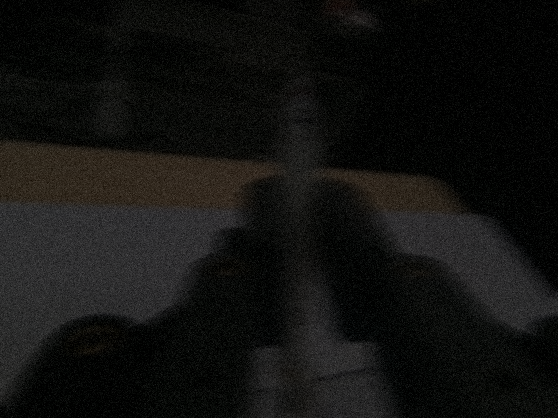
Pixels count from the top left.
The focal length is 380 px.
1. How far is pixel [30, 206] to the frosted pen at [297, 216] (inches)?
10.9
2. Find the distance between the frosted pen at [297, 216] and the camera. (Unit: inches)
4.1
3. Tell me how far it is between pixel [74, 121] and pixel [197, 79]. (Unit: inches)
25.2
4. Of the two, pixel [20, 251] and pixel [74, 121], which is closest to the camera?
pixel [20, 251]
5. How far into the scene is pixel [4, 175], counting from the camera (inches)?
13.0
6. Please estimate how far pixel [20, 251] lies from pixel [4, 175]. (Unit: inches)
4.2
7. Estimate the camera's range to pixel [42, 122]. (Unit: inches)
48.9
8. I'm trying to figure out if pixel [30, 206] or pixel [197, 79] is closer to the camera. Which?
pixel [30, 206]
